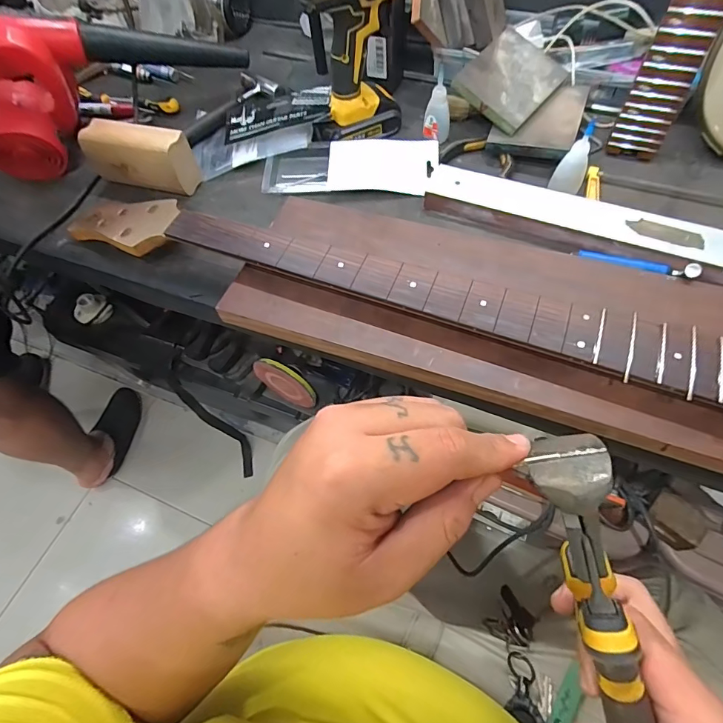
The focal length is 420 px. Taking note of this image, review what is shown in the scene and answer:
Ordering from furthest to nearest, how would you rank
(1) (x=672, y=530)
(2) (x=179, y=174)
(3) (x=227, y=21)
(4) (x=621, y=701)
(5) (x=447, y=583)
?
(5) (x=447, y=583)
(3) (x=227, y=21)
(1) (x=672, y=530)
(2) (x=179, y=174)
(4) (x=621, y=701)

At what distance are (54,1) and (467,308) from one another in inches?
36.41

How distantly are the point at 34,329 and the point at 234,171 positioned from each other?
3.732 ft

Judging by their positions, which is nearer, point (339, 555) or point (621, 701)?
point (339, 555)

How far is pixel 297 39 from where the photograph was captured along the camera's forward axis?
0.706 meters

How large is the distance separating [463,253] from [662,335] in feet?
0.609

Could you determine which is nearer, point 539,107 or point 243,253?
point 243,253

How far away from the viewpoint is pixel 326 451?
0.165 meters

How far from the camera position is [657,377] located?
32.2 cm

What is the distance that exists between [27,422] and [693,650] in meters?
1.097

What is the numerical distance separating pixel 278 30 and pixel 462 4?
335mm

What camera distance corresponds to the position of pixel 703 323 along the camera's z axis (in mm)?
348

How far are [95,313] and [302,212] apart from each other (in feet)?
2.271

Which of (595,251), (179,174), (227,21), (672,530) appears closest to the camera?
(595,251)

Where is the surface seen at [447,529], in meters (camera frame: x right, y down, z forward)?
(0.036, 0.070, 0.173)

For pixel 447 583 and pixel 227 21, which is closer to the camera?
pixel 227 21

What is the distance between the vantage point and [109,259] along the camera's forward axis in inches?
18.68

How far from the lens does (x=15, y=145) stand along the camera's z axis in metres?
0.523

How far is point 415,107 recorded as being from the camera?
591 mm

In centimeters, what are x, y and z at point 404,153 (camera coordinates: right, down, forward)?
(5.5, -26.3, 52.7)

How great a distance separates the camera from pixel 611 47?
546mm

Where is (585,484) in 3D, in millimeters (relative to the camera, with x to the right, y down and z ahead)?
(89, 49, 164)

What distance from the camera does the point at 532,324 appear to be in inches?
13.82
